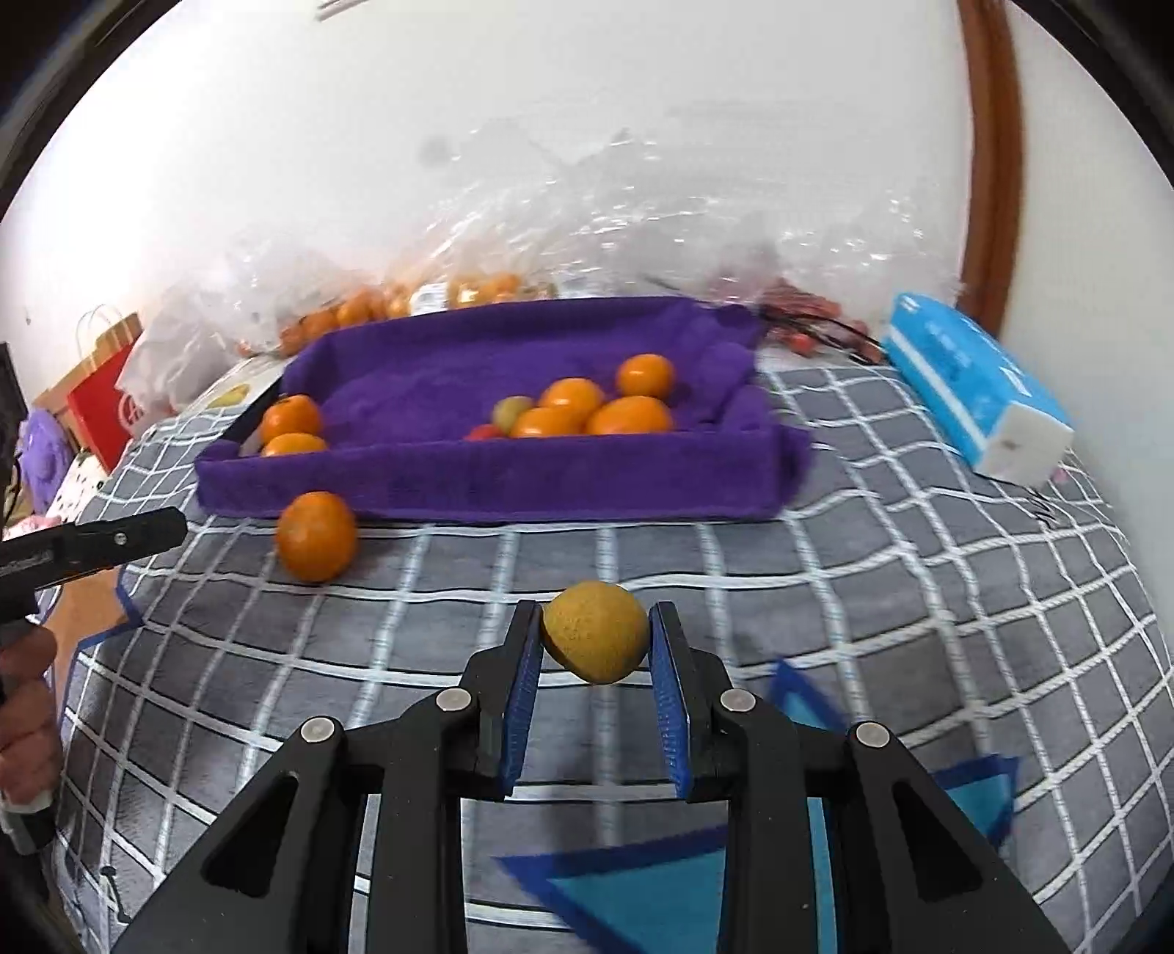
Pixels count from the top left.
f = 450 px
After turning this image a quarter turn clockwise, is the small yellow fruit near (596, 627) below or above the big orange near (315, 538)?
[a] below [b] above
a
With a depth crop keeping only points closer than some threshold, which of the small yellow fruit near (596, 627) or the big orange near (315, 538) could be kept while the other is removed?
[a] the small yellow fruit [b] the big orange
a
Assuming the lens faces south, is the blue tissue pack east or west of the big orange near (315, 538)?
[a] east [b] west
b
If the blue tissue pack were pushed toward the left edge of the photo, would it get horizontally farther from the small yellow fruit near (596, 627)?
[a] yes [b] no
b
